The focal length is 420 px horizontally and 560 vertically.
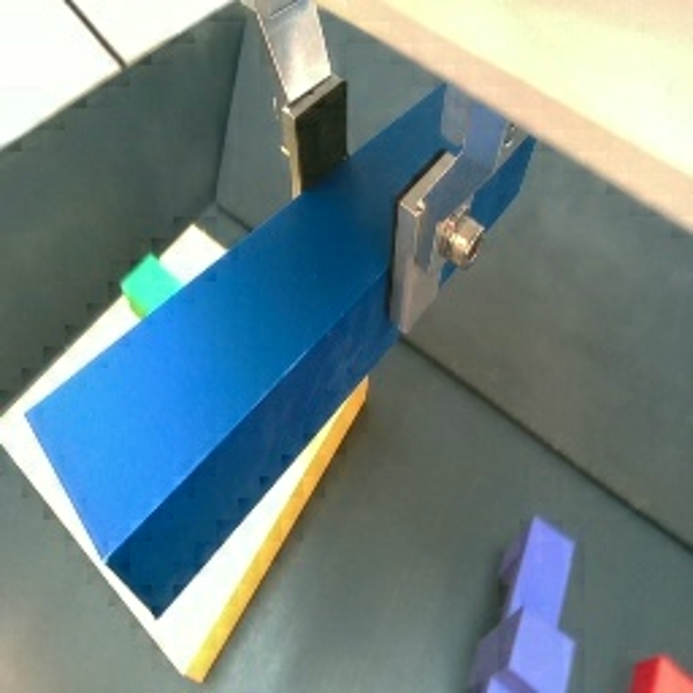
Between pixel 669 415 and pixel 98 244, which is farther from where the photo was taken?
pixel 98 244

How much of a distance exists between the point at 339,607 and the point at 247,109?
1.400ft

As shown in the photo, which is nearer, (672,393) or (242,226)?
(672,393)

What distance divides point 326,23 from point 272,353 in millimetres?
443

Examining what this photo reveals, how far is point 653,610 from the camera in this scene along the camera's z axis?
0.35m

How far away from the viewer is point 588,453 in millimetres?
389

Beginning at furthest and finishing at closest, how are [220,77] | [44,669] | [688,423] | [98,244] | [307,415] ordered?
[220,77], [98,244], [688,423], [44,669], [307,415]

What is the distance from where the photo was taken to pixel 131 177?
452mm

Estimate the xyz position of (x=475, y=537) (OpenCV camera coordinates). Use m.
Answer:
(0.120, 0.126, 0.370)

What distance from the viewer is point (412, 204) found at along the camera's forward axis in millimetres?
104

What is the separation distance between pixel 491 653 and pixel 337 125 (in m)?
0.27

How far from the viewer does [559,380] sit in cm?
39.3

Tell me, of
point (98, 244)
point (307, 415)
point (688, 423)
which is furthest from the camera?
point (98, 244)

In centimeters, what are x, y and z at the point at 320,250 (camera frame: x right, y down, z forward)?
(-0.5, -2.2, 12.8)

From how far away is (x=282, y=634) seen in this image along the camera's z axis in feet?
1.09

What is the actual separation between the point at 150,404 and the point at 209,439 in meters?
0.02

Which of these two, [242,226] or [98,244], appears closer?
[98,244]

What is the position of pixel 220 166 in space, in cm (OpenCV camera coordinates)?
(-15.3, -17.4, 54.5)

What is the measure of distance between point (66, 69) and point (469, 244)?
529 mm

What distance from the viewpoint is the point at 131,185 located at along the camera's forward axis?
45.5 cm

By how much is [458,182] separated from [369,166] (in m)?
0.05

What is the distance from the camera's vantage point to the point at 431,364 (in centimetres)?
45.1

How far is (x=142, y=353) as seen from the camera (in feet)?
0.34
